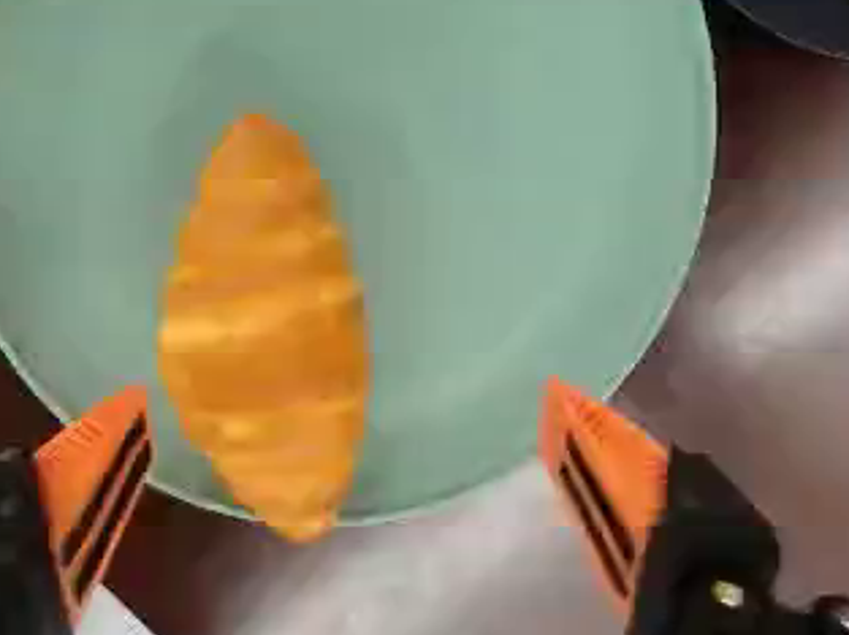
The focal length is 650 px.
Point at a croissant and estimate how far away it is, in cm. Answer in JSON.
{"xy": [267, 329], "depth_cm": 19.4}
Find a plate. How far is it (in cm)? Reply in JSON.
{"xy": [486, 25], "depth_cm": 22.4}
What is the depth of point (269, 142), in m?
0.201
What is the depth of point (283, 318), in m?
0.194
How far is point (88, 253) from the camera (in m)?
0.219
